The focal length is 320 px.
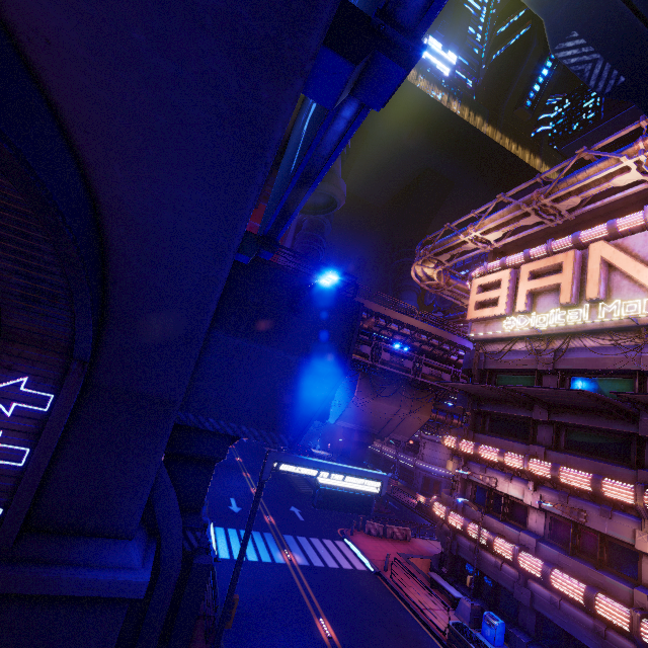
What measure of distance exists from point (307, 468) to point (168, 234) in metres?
9.73

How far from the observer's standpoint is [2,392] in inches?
327

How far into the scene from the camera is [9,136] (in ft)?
11.2

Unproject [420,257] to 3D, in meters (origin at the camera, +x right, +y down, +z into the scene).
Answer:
(8.67, -5.95, 29.06)

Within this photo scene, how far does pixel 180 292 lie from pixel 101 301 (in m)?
2.01

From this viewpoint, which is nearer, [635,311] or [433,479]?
[635,311]

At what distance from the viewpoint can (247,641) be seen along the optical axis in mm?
12781

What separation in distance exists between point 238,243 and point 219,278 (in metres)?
1.60

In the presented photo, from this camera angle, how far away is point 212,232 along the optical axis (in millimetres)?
5918

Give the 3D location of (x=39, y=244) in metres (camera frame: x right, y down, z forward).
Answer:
(-5.52, -1.54, 6.29)

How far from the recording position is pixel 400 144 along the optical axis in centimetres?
7244

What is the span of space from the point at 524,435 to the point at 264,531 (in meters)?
18.6

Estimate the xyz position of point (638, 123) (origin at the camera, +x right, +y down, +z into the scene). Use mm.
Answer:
(14896, -9523, 15352)

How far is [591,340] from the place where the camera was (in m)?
17.3

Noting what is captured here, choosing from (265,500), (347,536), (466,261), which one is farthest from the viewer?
(466,261)

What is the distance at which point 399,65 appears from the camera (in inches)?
110

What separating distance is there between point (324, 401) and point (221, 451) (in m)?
4.79

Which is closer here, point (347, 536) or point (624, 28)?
point (624, 28)

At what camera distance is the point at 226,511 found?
2442cm

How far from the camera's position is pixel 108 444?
9070 mm

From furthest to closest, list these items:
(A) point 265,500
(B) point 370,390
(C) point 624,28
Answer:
(B) point 370,390 → (A) point 265,500 → (C) point 624,28

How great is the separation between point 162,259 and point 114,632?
9547 mm

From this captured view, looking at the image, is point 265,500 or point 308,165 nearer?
point 308,165
